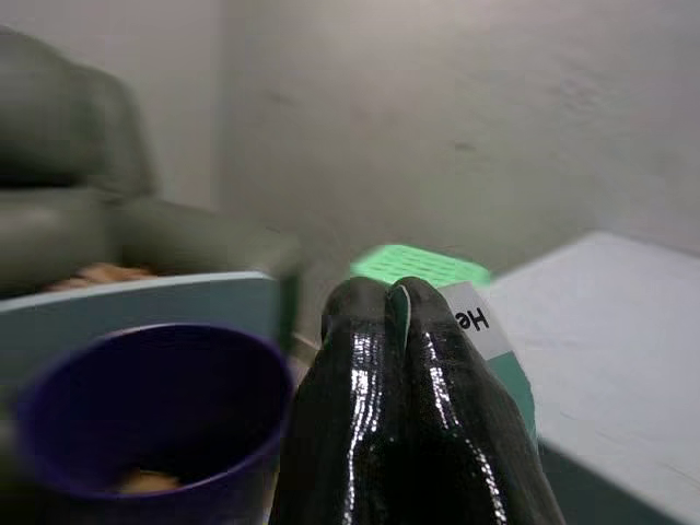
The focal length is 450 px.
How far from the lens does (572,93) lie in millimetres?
930

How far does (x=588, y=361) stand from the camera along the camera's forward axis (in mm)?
362

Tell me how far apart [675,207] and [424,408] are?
3.393 ft

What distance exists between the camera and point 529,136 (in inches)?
38.82

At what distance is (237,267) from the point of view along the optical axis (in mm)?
903

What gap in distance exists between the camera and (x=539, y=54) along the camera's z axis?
3.117 ft

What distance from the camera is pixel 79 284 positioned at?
90.9 cm

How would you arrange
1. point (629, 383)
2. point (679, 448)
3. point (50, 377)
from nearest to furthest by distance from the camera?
point (679, 448) → point (629, 383) → point (50, 377)

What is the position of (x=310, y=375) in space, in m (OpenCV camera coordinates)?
(-0.007, 0.017, 0.069)

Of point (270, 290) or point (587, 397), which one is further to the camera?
point (270, 290)

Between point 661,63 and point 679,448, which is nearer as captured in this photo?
point 679,448

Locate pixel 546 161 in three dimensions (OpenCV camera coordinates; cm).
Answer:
(42.7, -22.7, 97.4)

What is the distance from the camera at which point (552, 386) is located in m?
0.313

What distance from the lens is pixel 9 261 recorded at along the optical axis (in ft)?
3.005

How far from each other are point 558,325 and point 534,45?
77.8 cm

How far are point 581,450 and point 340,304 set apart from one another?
9.44 inches
